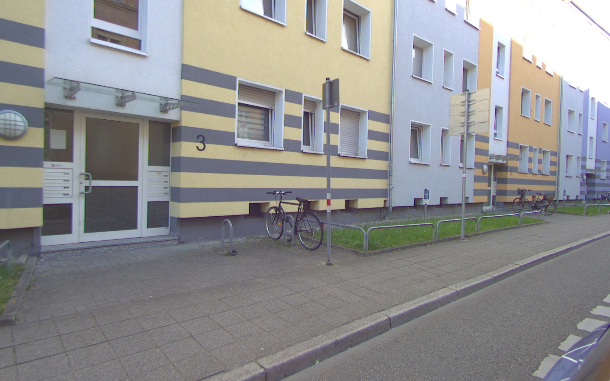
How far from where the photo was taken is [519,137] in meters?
17.5

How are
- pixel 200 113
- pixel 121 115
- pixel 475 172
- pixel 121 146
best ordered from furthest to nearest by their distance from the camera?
pixel 475 172, pixel 121 146, pixel 200 113, pixel 121 115

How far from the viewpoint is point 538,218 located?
1304cm

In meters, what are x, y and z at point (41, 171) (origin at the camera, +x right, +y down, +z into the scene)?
(-4.11, -0.28, 5.32)

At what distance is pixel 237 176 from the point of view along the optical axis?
288 inches

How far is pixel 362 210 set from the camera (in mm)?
10467

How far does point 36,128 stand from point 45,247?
5.75ft

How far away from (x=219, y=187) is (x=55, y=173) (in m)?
2.76

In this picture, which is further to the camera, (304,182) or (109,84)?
(304,182)

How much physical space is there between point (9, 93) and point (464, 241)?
29.4ft

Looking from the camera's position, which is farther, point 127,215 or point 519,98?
point 519,98

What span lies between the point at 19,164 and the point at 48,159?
1.96 ft

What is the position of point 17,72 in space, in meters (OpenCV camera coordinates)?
(-3.99, -1.58, 4.69)

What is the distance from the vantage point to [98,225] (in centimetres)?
593

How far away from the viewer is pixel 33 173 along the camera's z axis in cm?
490

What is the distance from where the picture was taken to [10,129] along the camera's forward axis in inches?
182

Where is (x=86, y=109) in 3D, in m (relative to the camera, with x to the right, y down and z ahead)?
(-3.63, -1.30, 5.65)

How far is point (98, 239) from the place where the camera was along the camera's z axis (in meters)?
5.88

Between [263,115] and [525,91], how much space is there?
54.0 ft

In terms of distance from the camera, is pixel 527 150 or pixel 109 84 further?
pixel 527 150

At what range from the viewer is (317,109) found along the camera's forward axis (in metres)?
9.12

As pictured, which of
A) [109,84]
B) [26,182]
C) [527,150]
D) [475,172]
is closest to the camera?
[26,182]

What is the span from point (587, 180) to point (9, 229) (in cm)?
3041
